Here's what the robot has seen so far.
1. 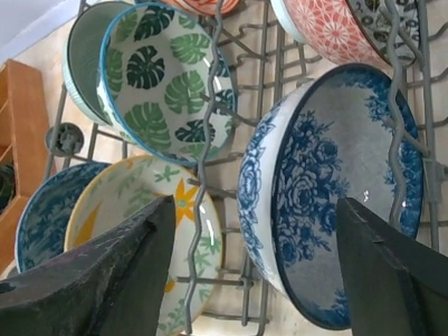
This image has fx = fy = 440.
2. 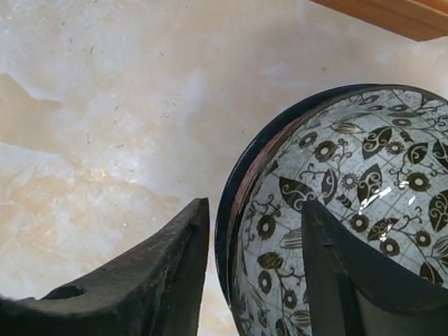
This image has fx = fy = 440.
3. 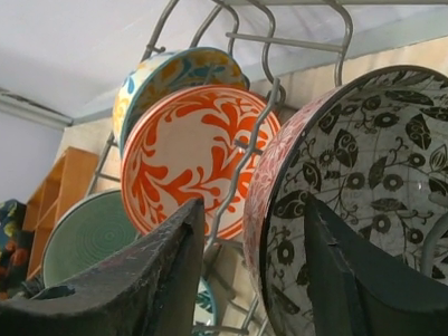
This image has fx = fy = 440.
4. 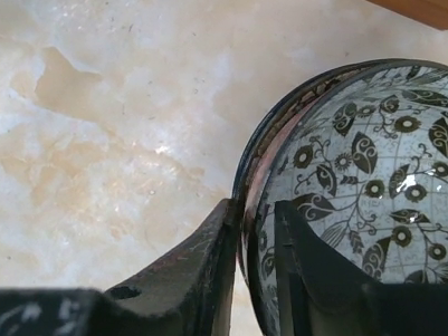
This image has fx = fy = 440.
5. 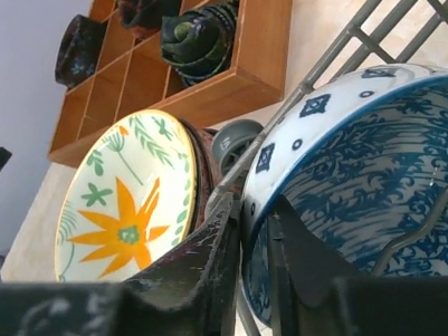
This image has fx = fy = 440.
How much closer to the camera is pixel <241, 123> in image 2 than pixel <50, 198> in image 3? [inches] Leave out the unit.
19.4
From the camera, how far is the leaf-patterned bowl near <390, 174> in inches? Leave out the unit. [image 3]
8.0
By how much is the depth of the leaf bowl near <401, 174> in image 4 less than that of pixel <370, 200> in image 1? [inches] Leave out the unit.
2.9
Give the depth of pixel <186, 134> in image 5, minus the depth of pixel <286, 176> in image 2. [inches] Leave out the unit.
2.1
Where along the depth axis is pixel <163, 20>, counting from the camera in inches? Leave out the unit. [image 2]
8.1
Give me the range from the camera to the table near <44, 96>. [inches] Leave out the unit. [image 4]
9.0
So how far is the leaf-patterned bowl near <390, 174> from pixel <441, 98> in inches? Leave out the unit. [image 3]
2.0
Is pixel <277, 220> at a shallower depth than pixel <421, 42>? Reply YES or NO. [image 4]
YES
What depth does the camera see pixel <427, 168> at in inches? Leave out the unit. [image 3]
7.6
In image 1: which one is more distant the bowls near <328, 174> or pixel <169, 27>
pixel <169, 27>
